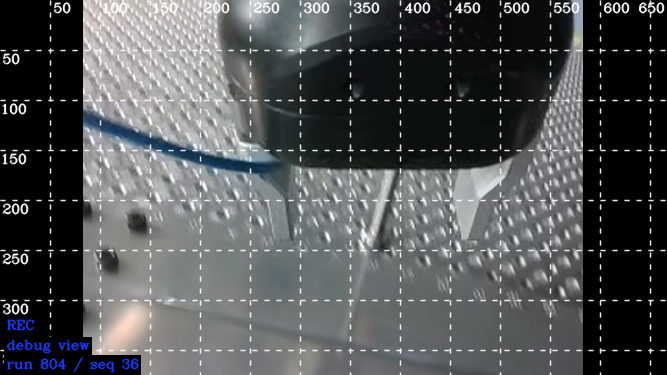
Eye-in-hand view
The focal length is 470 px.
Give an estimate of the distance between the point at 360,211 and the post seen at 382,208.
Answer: 3.6 centimetres
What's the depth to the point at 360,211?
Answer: 30.2 centimetres
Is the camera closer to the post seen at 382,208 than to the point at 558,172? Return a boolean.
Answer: True
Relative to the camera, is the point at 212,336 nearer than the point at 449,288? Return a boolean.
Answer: True
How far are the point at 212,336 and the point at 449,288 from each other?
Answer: 12.9 centimetres
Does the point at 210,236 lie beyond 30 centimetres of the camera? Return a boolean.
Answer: False
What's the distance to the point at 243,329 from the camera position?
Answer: 21.3 centimetres
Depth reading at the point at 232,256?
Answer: 24.9 centimetres
